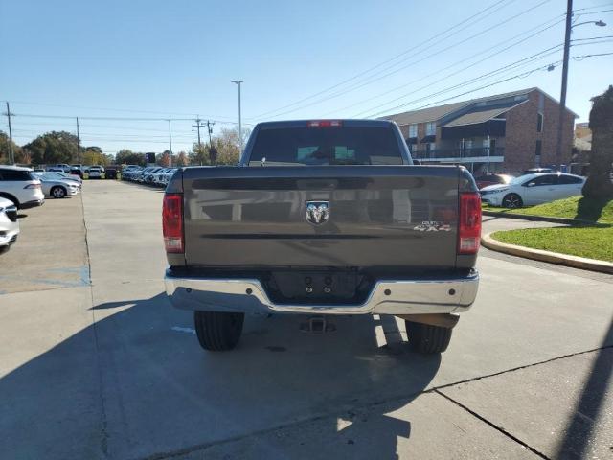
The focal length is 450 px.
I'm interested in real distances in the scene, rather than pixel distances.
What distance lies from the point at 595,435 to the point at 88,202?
931 inches

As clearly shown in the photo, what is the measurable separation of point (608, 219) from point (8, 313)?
13.4 meters

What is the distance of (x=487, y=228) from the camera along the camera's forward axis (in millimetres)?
12625

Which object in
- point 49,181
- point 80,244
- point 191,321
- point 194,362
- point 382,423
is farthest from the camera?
point 49,181

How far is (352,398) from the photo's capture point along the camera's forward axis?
3.27 m

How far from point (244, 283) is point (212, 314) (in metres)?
0.86

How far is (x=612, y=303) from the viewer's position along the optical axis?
18.4 ft

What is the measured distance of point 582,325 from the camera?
480cm

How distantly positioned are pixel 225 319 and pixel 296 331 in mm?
1024

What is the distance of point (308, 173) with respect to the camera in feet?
10.1

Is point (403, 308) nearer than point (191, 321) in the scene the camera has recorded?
Yes

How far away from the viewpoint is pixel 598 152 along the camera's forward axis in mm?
13969

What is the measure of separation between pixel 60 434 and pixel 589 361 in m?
4.12

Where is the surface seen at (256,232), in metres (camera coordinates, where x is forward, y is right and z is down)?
(3.14, -0.35, 0.02)

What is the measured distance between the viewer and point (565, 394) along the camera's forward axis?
3.31 metres

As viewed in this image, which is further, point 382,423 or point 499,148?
point 499,148

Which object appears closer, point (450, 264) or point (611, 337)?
point (450, 264)

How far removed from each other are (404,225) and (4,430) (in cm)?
289

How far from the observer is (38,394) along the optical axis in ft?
10.8

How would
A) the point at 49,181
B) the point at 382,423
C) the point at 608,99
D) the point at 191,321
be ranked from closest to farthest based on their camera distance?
the point at 382,423, the point at 191,321, the point at 608,99, the point at 49,181

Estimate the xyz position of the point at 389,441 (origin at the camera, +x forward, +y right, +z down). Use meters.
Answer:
(2.73, 0.50, 1.28)

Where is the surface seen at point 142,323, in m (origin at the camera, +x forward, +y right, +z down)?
(4.86, -1.78, 1.01)

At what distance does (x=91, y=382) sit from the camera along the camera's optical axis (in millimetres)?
3494
